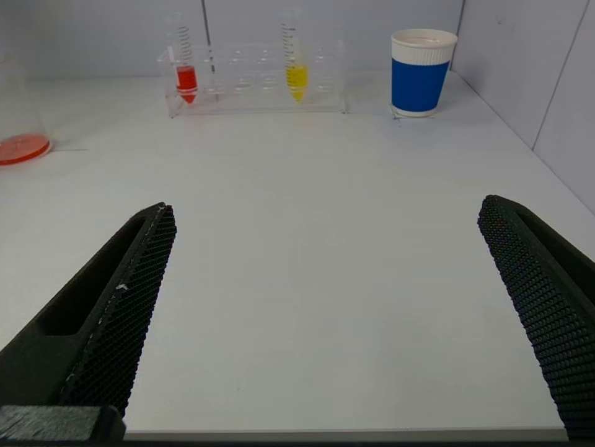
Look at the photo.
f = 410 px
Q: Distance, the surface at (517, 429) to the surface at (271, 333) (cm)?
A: 14.9
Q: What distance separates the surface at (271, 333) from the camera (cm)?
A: 26.5
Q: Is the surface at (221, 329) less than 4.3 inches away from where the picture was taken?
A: Nope
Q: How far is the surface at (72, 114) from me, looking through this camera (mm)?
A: 565
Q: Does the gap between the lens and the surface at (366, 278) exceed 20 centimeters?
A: Yep
